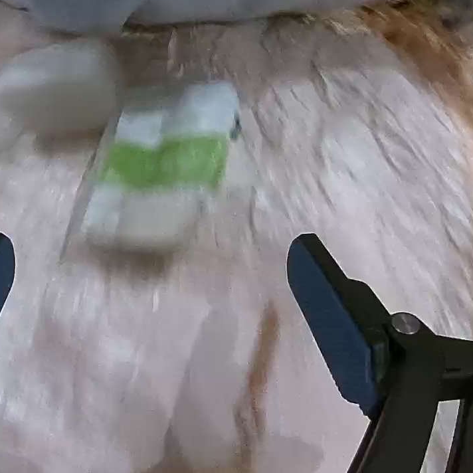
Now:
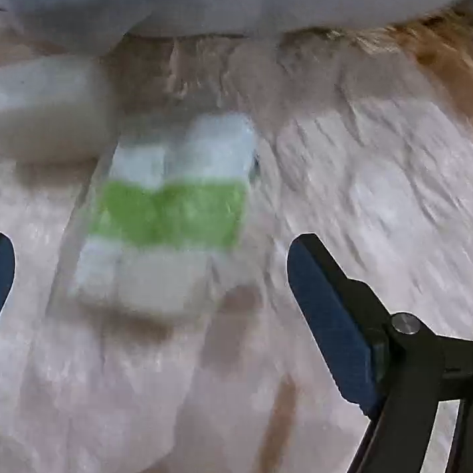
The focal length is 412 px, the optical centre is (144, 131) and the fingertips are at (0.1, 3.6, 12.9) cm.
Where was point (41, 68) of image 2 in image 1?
[58, 52]
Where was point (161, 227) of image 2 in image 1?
[158, 176]
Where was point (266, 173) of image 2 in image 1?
[247, 132]
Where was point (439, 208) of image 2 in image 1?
[402, 158]
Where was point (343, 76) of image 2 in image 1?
[316, 53]
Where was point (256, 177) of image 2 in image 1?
[237, 133]
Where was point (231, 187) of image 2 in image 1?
[215, 140]
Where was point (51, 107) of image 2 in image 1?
[67, 82]
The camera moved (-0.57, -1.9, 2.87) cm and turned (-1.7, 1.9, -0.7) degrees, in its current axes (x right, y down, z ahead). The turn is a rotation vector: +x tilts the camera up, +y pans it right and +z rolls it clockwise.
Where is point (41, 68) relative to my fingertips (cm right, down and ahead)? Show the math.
Same point in image 1: (58, 52)
Lens distortion: small
Corrected for the turn = (58, 52) rotated by (1.7, -1.9, 0.7) degrees = (44, 37)
Parallax in y = 37 - 68 = -31 px
Pixels from centre = 37 - 131 = -94 px
Depth = (focal length * move down - pixels from centre * move ahead) / parallax = (412 * (-1.9) - (-94) * 2.87) / (-31) = (-782.8 - (-269.78)) / (-31) = -513.02 / (-31) = 16.5 cm
Right of the camera ≈ -4.3 cm
Down from the camera ≈ -2.6 cm
From the fingertips = (right, down, depth) - fingertips = (-4.3, -2.6, 16.5) - (0.1, 3.6, 12.9) = (-4.4, -6.2, 3.6) cm
Between the fingers? no
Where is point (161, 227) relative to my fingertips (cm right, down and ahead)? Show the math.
Same point in image 1: (158, 176)
Lens distortion: small
Corrected for the turn = (158, 176) rotated by (1.7, -1.9, 0.7) degrees = (144, 164)
Parallax in y = 164 - 227 = -63 px
Pixels from centre = 164 - 131 = 33 px
Depth = (focal length * move down - pixels from centre * move ahead) / parallax = (412 * (-1.9) - 33 * 2.87) / (-63) = (-782.8 - 94.71) / (-63) = -877.51 / (-63) = 13.9 cm
Right of the camera = (x - centre x) * depth / focal length = (161 - 144) * 13.9 / 412 = 0.6 cm
Down from the camera = (y - centre y) * depth / focal length = (227 - 131) * 13.9 / 412 = 3.2 cm
From the fingertips = (right, down, depth) - fingertips = (0.6, 3.2, 13.9) - (0.1, 3.6, 12.9) = (0.5, -0.4, 1.0) cm
Between the fingers? maybe
